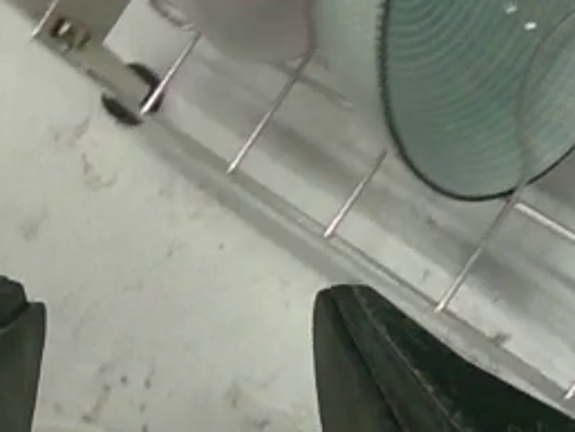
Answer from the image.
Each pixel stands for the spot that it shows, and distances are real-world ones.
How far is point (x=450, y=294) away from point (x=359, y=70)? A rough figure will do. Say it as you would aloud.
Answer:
eleven centimetres
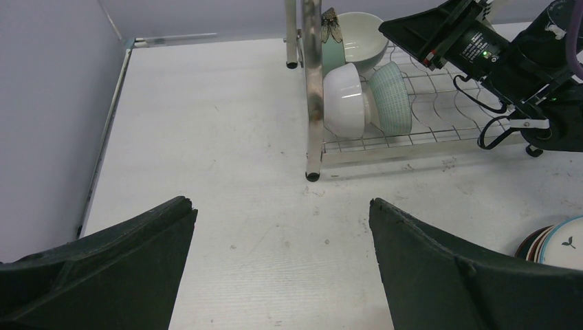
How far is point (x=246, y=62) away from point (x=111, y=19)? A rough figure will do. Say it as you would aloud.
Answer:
thirty-one centimetres
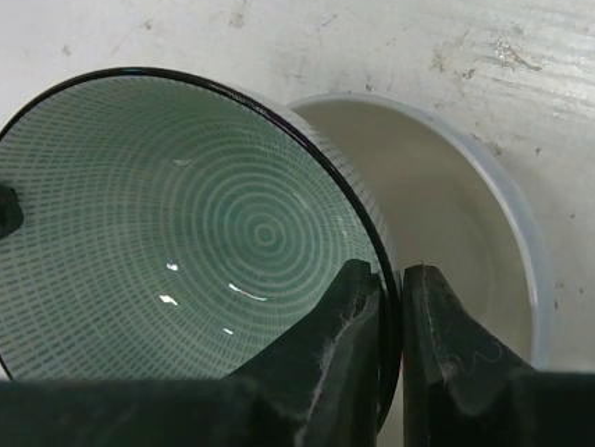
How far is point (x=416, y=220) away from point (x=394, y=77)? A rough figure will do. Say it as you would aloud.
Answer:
six centimetres
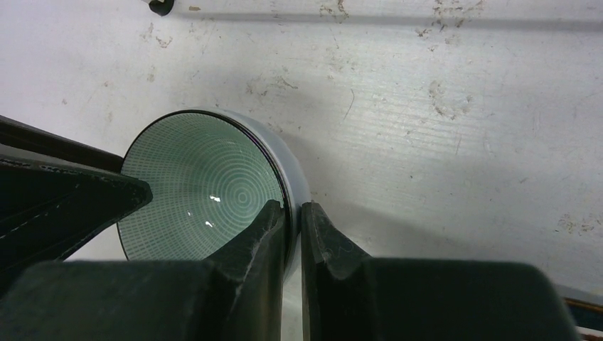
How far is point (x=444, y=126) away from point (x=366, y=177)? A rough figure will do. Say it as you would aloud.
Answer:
five centimetres
